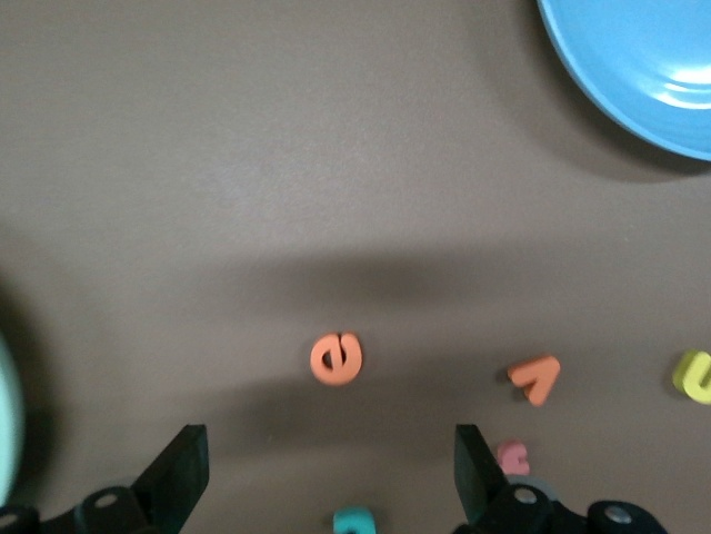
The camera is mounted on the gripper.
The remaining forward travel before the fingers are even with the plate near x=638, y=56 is 5.9 cm.
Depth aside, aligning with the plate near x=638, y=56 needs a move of 14.7 cm to the right and 16.3 cm up.
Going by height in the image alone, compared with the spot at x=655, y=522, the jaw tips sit higher.
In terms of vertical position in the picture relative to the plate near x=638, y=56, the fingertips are further down.
